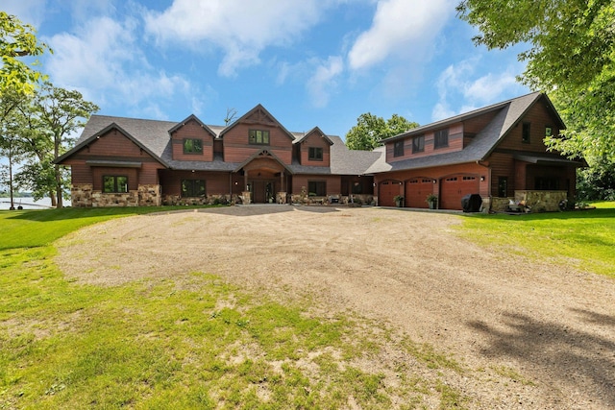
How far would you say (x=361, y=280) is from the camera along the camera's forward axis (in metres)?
6.20

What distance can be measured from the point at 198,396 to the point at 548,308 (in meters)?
5.66

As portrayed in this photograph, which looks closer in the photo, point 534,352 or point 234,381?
point 234,381

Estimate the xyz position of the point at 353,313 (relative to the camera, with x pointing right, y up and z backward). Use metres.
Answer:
(0.75, -1.78, -4.64)

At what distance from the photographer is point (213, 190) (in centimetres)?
2755

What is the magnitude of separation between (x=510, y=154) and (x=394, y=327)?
891 inches

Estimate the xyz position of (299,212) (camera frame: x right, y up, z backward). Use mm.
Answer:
(-592, -557, -20578)

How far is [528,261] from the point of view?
780 cm

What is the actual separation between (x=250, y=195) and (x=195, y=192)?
5.14 meters

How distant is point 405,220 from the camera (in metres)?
16.1

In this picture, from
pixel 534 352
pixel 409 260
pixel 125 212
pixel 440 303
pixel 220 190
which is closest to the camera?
pixel 534 352

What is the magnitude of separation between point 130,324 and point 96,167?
76.9 feet

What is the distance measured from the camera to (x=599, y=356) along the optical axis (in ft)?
11.6

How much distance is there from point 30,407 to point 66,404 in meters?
0.34

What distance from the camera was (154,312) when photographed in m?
4.56

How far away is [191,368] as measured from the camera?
127 inches

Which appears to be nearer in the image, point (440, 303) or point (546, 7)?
point (440, 303)

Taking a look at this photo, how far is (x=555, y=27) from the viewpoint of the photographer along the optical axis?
9.63 m

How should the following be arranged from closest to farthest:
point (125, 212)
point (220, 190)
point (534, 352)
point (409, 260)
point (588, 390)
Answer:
point (588, 390) → point (534, 352) → point (409, 260) → point (125, 212) → point (220, 190)

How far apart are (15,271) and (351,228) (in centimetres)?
1132

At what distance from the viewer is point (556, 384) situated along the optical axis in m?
3.04

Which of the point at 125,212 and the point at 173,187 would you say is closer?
the point at 125,212

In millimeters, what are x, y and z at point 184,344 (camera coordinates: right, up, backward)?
(-1600, -1806, -3678)
